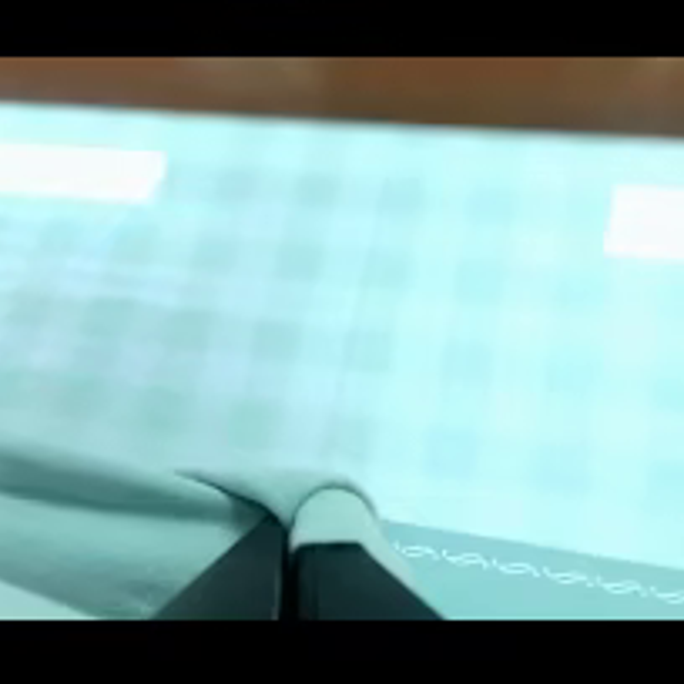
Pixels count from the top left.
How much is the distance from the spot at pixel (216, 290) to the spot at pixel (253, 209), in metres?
0.092 metres
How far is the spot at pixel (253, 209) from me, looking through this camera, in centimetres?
72.1 centimetres
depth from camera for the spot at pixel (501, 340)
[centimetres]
63.6 centimetres
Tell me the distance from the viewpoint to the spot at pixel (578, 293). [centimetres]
64.8 centimetres
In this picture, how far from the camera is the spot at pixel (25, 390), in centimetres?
65.4 centimetres
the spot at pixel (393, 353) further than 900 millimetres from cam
No
